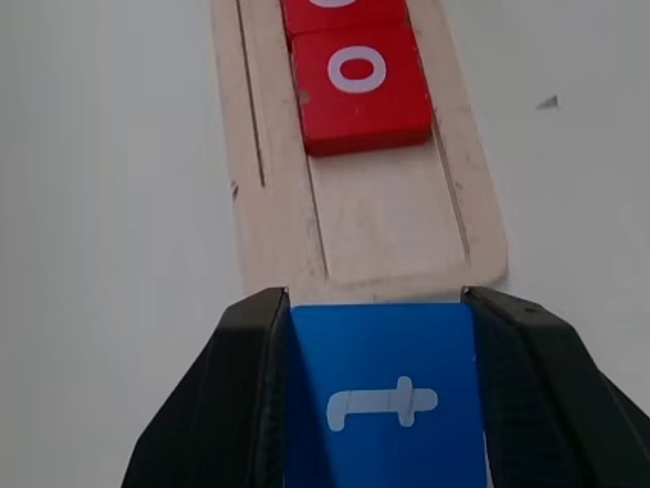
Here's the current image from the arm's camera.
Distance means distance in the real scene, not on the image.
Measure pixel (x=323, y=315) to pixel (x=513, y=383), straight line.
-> 31 millimetres
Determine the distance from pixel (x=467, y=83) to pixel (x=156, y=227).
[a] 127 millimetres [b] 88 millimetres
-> b
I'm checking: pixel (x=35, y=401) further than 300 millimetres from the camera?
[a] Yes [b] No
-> b
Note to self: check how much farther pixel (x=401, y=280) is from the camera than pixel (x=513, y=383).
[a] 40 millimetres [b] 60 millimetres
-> b
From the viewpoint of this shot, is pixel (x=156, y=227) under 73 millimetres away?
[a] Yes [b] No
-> b
